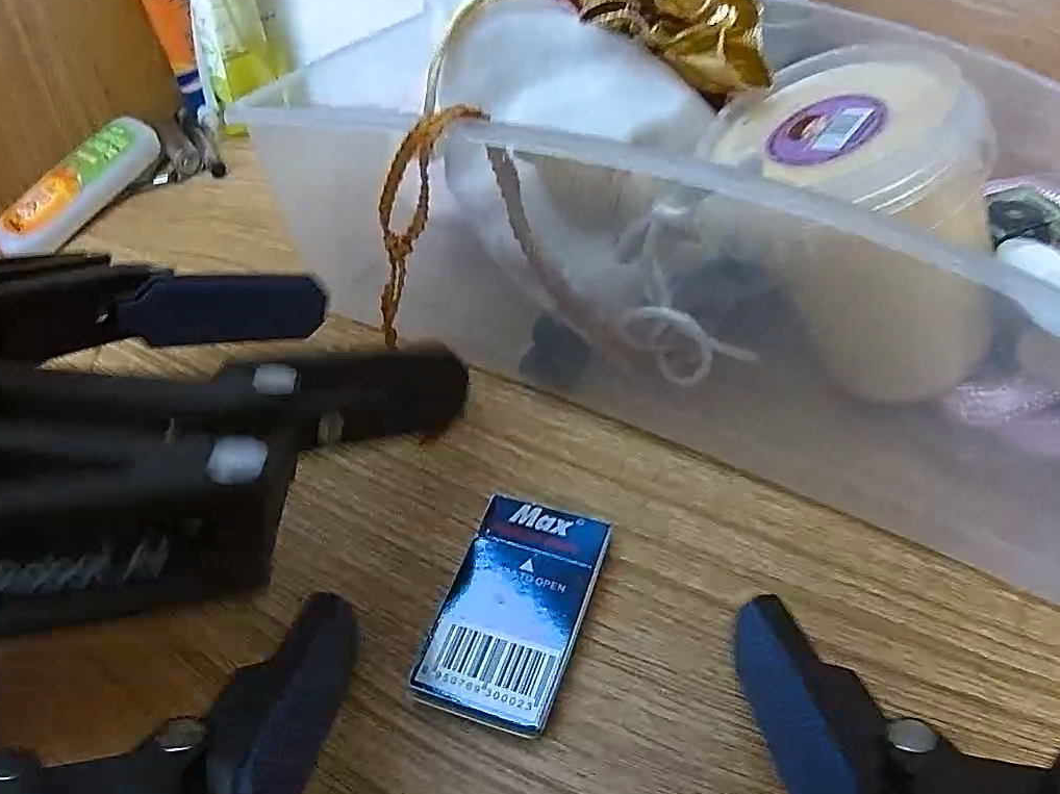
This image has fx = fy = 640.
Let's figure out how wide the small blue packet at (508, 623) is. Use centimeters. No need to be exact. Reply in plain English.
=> A grasp on the small blue packet at (508, 623) requires a jaw opening of about 3 cm.
